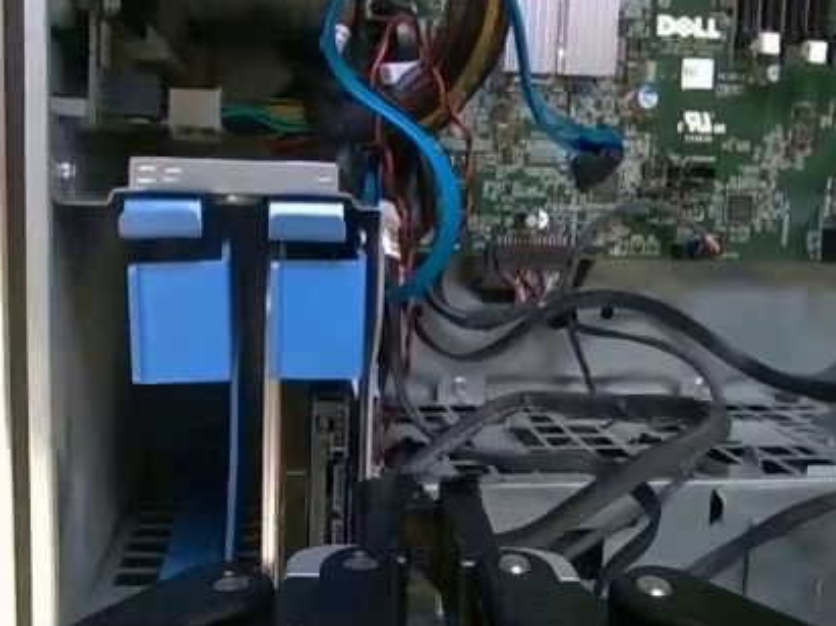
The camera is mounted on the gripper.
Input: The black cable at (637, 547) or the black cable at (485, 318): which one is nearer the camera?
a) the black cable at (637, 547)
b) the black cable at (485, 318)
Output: a)
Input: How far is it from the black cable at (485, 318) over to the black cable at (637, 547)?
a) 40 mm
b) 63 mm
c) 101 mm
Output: c)
